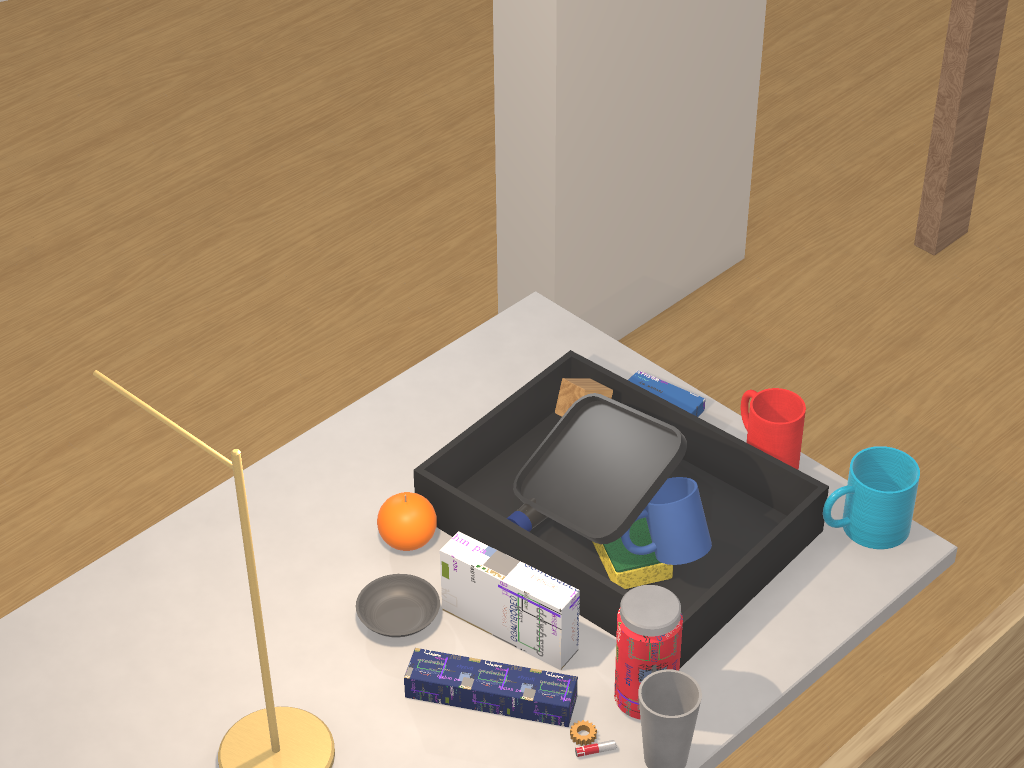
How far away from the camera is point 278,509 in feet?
7.87

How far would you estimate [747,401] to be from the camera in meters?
2.45

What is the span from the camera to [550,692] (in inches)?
83.57

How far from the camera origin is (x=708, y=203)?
404.9cm

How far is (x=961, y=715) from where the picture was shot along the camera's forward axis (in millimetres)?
1514

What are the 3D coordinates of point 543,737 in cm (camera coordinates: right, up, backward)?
(3.5, -38.8, -211.9)

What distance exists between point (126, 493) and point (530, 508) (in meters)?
1.58

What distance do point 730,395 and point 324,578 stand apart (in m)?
1.75

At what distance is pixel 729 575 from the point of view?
86.64 inches

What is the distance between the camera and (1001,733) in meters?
1.61

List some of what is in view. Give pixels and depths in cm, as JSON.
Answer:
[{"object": "jar", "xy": [645, 641], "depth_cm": 204.8}, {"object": "box", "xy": [510, 600], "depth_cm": 217.4}]

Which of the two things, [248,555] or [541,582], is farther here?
[541,582]

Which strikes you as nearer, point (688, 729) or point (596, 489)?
point (688, 729)

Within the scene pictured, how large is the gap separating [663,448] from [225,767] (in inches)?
24.29

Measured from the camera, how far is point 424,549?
7.684ft

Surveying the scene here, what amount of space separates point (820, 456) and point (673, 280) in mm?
548

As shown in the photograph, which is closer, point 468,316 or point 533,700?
point 533,700

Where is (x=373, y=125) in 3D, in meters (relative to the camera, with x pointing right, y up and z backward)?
(-0.336, 0.628, -4.694)
